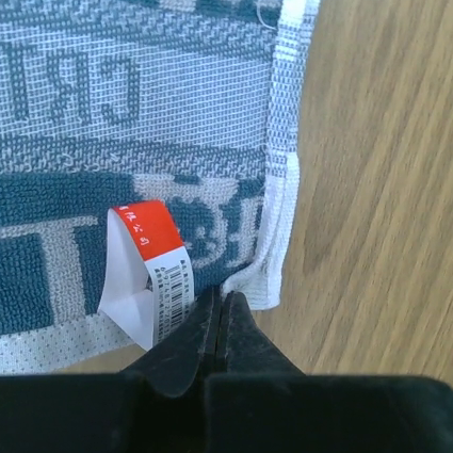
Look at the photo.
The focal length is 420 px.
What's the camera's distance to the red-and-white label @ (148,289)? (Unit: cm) Approximately 12.5 cm.
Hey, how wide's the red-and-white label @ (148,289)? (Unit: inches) About 1.1 in, judging by the image.
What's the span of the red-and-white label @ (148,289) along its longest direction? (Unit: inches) Maybe 1.7 in.
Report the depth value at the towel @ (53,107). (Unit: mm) Approximately 109 mm.
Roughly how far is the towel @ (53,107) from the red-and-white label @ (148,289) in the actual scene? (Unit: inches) About 2.2 in, straight-line.
